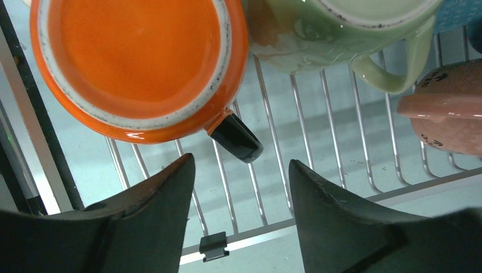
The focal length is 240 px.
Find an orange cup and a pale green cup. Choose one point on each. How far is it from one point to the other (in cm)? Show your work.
Orange cup: at (141, 60), depth ~ 9.2 cm
Pale green cup: at (310, 34), depth ~ 10.3 cm
Gap across the image ~ 6.9 cm
Depth gap = 10.3 - 9.2 = 1.1 cm
Straight-line distance = sqrt(gap across the image**2 + depth gap**2) = sqrt(6.9**2 + 1.1**2) = 7.0 cm
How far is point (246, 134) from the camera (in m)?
0.12
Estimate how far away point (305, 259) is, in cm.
10.7
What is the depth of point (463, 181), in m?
0.18
